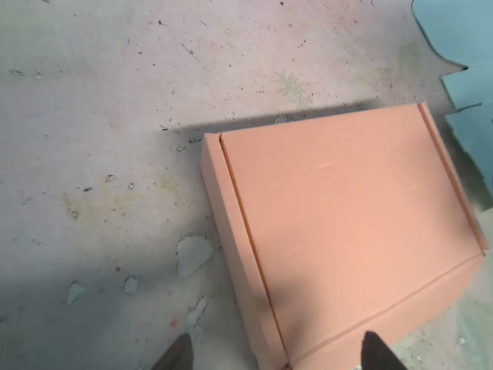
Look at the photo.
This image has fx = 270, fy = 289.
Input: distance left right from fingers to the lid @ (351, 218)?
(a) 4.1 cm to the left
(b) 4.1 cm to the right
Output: (b)
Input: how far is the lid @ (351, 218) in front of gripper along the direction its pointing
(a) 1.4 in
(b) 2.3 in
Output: (b)
